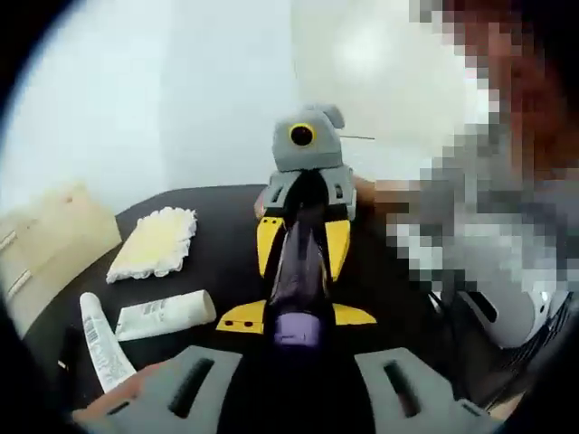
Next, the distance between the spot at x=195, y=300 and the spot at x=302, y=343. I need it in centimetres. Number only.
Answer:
9.4
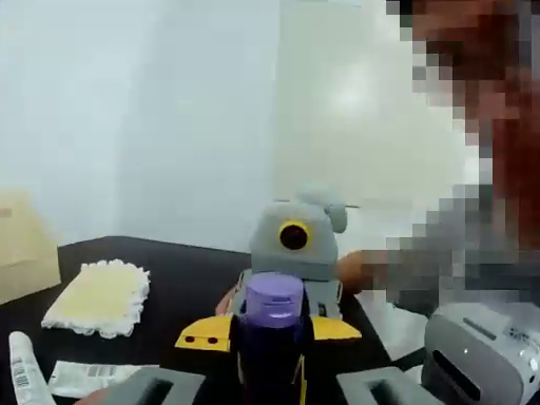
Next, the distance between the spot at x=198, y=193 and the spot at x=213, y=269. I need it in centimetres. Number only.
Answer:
24.2
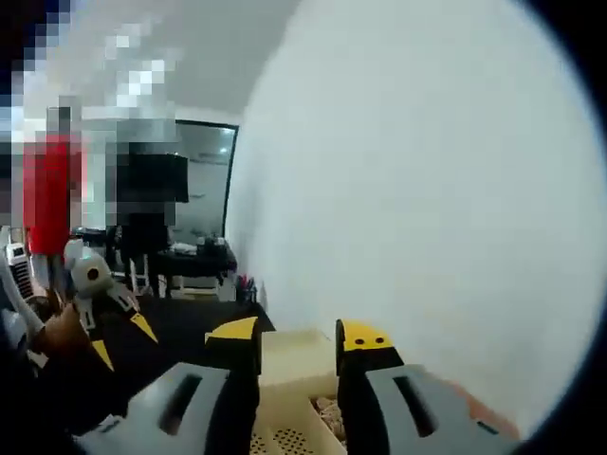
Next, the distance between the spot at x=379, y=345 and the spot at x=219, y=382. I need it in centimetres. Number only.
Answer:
7.2
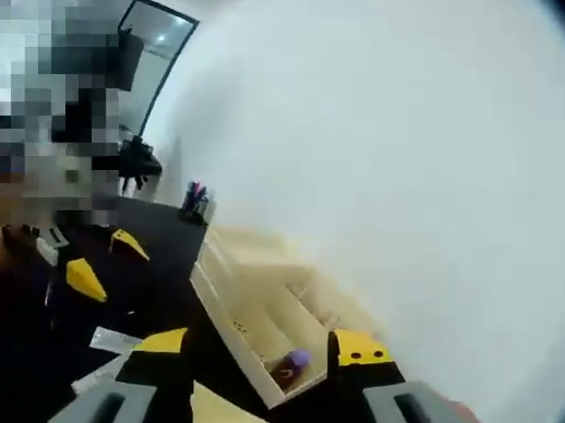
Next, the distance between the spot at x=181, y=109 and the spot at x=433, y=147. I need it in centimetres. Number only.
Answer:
149.4
